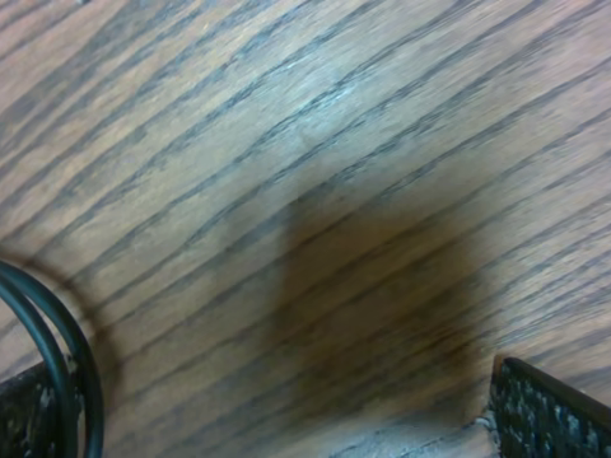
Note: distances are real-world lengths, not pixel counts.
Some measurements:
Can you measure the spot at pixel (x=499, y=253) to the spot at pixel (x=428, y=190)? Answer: approx. 0.022 m
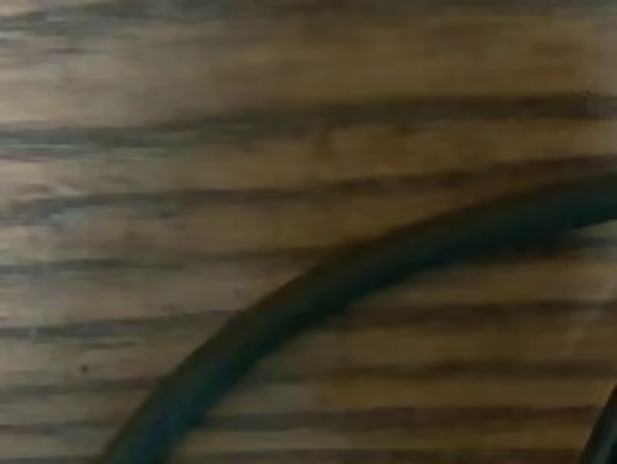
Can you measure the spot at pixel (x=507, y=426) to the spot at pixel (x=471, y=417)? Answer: approx. 0.003 m
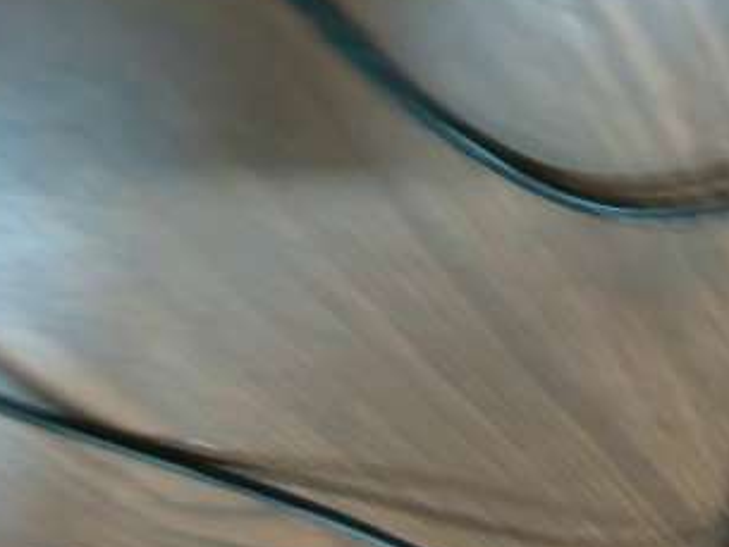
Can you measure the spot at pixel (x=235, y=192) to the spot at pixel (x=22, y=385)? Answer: approx. 0.077 m
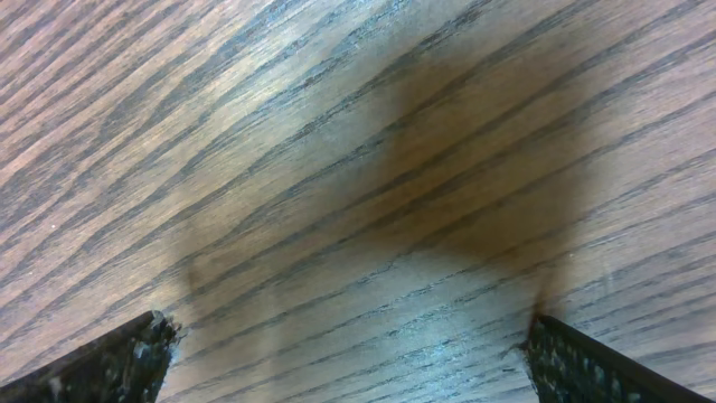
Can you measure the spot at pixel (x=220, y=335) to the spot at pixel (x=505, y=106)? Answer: approx. 0.104 m
